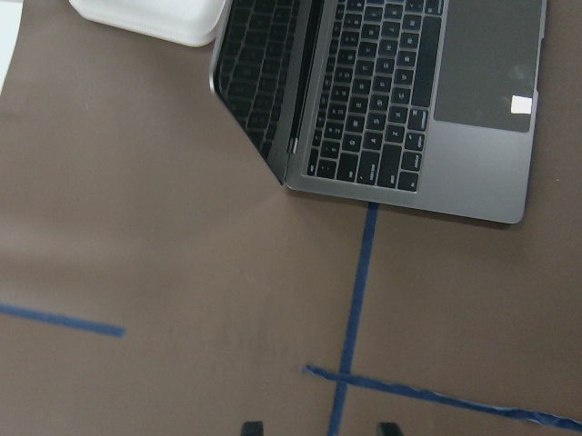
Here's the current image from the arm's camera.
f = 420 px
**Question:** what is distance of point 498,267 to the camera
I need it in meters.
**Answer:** It's 0.373 meters away.

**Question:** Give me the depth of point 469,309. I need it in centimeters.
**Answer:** It's roughly 37.0 centimeters from the lens.

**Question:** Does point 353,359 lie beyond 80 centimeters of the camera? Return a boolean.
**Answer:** False

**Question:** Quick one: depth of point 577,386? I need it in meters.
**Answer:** Looks like 0.353 meters.

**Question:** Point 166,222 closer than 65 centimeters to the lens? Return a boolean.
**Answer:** True

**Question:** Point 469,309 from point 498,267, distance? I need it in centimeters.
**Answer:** Just about 4.5 centimeters.

